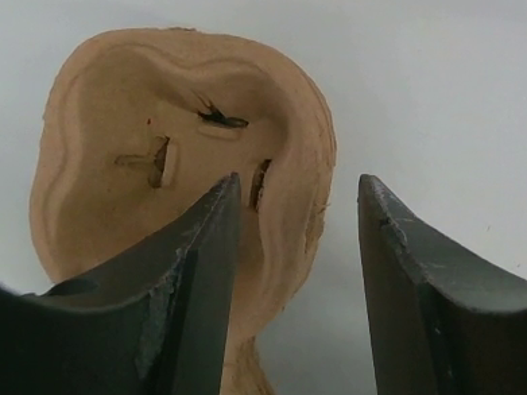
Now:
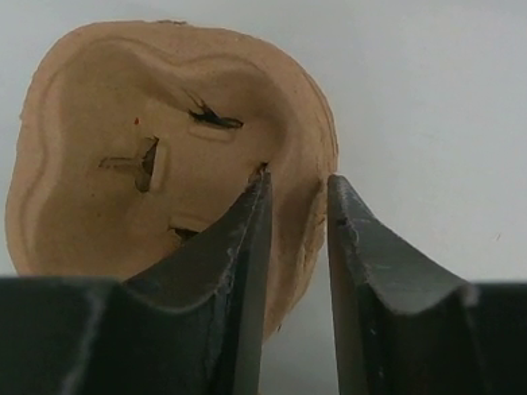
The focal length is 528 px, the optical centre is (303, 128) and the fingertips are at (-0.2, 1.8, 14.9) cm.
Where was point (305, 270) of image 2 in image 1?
[306, 256]
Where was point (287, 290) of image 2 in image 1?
[290, 274]
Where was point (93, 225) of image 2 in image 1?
[109, 219]
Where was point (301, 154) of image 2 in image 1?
[301, 150]
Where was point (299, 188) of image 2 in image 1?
[300, 181]
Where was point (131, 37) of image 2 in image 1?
[145, 42]
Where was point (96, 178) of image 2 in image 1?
[112, 174]
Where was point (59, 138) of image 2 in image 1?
[79, 137]
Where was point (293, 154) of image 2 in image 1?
[294, 150]
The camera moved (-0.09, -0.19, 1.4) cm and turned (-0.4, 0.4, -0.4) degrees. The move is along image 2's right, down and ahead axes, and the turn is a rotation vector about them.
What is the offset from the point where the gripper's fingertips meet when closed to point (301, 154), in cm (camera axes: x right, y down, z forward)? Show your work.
In image 1: (301, 150)
Lens distortion: small
Corrected for the turn = (301, 150) rotated by (0.4, -0.4, 0.4) degrees = (297, 146)
Parallax in y = 146 − 154 = -8 px, too small to triangulate
Depth by eye ≈ 15.7 cm
Right of the camera = (x − centre x) × depth / focal length = (301 − 303) × 15.7 / 528 = -0.1 cm
Down from the camera = (y − centre y) × depth / focal length = (154 − 128) × 15.7 / 528 = 0.8 cm
Offset = (right, down, depth) − fingertips = (-0.1, 0.8, 15.7) − (-0.2, 1.8, 14.9) = (0.1, -1.0, 0.8) cm
Would closing now pinch that exact spot? maybe
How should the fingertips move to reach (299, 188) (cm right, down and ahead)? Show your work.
In image 1: (300, 181)
Lens distortion: small
Corrected for the turn = (300, 181) rotated by (0.4, -0.4, 0.4) degrees = (296, 177)
Parallax in y = 177 − 188 = -11 px
Pixels from centre = 177 − 128 = 49 px
Depth = (focal length × move down − pixels from centre × move ahead) / parallax = (528 × (-0.19) − 49 × 1.4) / (-11) = (-100.32 − 68.6) / (-11) = -168.92 / (-11) = 15.4 cm
Right of the camera = (x − centre x) × depth / focal length = (299 − 303) × 15.4 / 528 = -0.1 cm
Down from the camera = (y − centre y) × depth / focal length = (188 − 128) × 15.4 / 528 = 1.8 cm
Offset = (right, down, depth) − fingertips = (-0.1, 1.8, 15.4) − (-0.2, 1.8, 14.9) = (0.1, 0.0, 0.5) cm
Would closing now pinch that exact spot? yes
